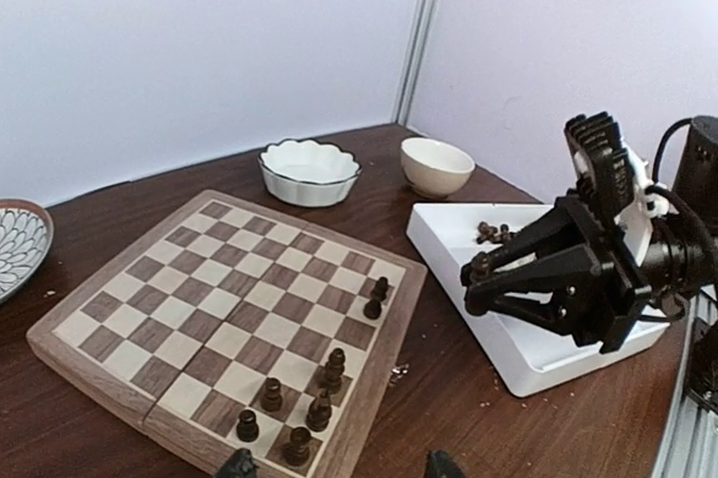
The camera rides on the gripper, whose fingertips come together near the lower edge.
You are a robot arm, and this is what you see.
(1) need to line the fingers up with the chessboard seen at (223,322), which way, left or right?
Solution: left
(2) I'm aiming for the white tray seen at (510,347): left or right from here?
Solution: right
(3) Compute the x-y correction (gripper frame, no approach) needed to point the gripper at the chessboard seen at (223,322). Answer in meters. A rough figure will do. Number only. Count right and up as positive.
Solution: (-0.10, -0.10)
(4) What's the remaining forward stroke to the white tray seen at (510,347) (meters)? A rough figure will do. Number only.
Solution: 0.22
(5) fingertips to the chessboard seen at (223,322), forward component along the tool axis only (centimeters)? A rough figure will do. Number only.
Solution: 22
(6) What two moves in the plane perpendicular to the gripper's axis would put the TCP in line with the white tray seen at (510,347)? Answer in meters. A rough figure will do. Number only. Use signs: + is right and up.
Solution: (0.15, -0.13)
